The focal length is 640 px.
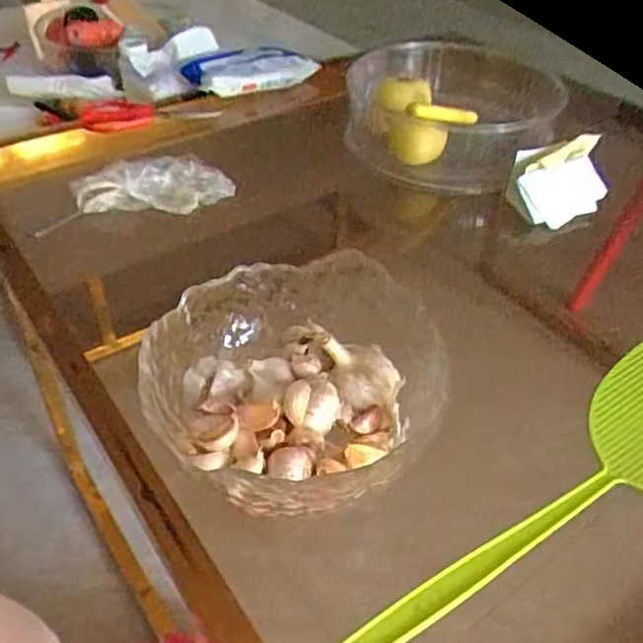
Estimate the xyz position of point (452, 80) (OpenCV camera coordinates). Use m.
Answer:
(0.166, -0.307, 0.812)

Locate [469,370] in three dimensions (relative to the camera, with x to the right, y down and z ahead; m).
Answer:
(0.260, 0.086, 1.117)

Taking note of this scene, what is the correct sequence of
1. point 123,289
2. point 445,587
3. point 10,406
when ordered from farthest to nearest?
point 123,289 > point 10,406 > point 445,587

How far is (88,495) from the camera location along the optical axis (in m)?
0.824

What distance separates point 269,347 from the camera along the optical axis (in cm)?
46.7

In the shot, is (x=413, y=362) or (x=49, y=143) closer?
(x=413, y=362)

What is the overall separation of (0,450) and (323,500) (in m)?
0.769

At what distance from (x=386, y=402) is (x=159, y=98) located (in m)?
0.630

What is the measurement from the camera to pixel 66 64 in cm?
98.1

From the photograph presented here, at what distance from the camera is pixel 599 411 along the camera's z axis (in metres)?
0.459

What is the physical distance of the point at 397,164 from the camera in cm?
70.1

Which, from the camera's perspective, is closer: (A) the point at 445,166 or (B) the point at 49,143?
(A) the point at 445,166

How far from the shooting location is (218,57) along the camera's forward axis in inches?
33.58

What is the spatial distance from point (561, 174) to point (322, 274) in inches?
12.59

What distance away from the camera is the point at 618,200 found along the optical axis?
3.436ft

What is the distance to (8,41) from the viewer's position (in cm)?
108.2

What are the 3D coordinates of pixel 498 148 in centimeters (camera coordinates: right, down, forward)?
(18.6, -18.2, 67.2)

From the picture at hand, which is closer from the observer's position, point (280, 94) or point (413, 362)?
point (413, 362)

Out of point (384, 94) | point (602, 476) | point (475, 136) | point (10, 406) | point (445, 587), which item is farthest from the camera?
point (10, 406)

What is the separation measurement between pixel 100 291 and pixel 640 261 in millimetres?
919

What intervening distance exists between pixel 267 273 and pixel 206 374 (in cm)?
8.8

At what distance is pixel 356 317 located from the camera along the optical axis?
1.572 ft

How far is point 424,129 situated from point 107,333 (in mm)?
617
